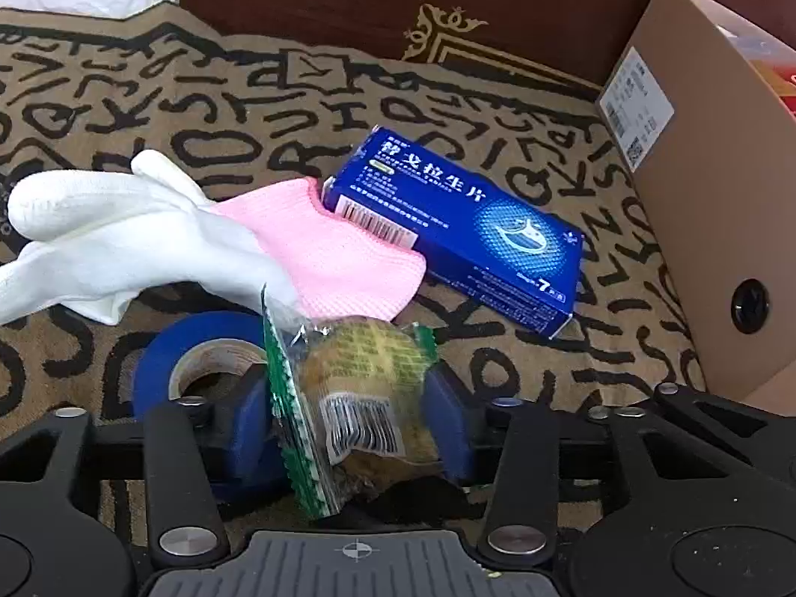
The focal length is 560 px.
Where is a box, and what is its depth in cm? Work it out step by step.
Pixel: (502, 251)
Endpoints: (345, 164), (574, 291)
Apparent size = √((574 - 345)² + (291 - 164)²) = 262 px
Real size ≈ 10.9 cm
Distance from the camera = focal length · real size / apparent size = 560 · 10.9 / 262 = 23.3 cm
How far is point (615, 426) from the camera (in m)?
0.089
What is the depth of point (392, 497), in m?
0.163
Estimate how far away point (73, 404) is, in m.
0.155
